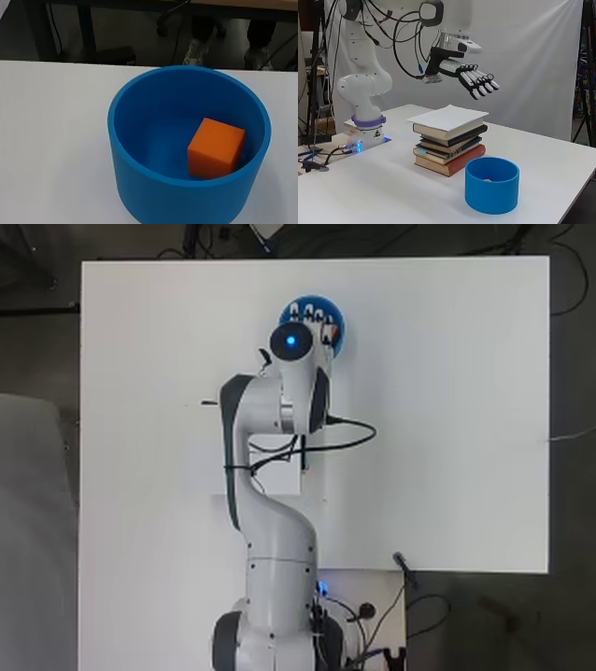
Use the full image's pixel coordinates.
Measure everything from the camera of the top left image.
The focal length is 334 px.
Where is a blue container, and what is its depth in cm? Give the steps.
Location: (166, 200)
Edges: (113, 151), (265, 151)
Apparent span = 265 - 113 = 152 px
Real span ~ 14.4 cm
Distance = focal length * real span / apparent span = 334 * 14.4 / 152 = 31.6 cm
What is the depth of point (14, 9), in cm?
137.5
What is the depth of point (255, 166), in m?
0.31
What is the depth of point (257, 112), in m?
0.36
